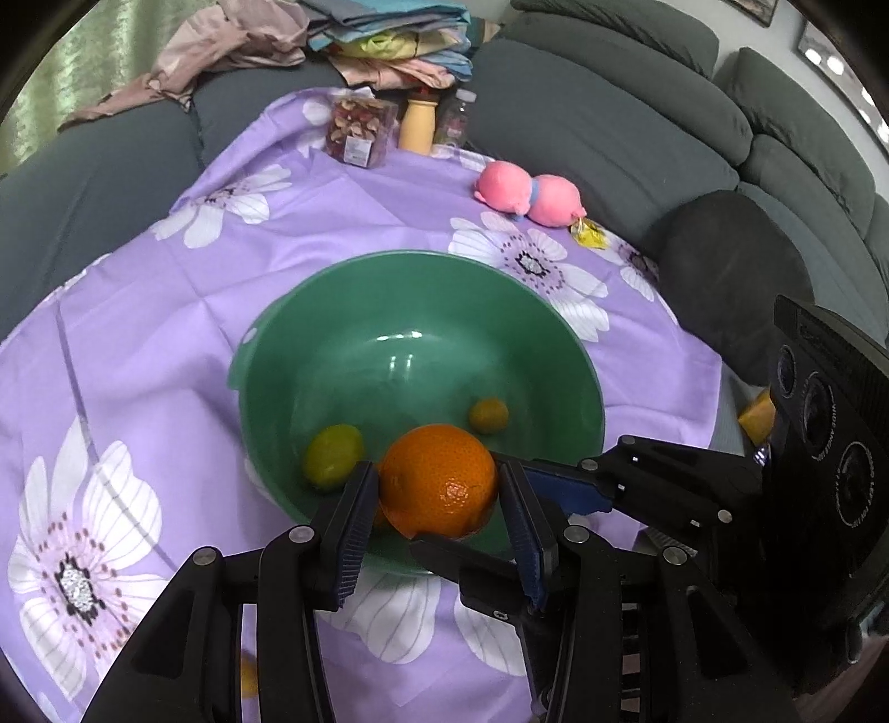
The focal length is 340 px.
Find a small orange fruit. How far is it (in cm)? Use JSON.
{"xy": [488, 415], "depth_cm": 23.5}
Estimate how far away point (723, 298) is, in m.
0.422
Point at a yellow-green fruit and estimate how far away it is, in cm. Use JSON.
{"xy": [332, 463], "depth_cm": 18.6}
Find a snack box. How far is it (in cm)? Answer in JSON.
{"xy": [359, 131], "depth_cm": 41.6}
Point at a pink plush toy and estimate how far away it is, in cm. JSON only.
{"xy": [528, 192], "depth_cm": 45.4}
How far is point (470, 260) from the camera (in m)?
0.232
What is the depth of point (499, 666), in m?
0.135
